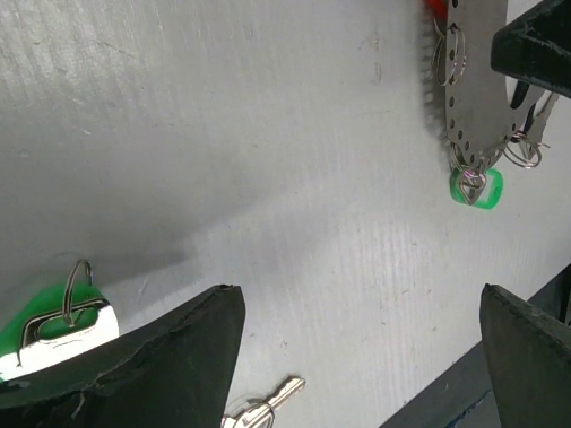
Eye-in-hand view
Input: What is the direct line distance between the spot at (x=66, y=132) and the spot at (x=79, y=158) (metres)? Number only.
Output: 0.007
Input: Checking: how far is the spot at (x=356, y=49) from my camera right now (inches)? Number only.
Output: 7.2
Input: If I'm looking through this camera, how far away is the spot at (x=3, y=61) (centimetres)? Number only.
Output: 12.2
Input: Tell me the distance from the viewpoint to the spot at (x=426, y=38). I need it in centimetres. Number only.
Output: 20.4
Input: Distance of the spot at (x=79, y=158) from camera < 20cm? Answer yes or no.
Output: yes
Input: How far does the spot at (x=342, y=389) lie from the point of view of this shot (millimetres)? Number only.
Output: 233
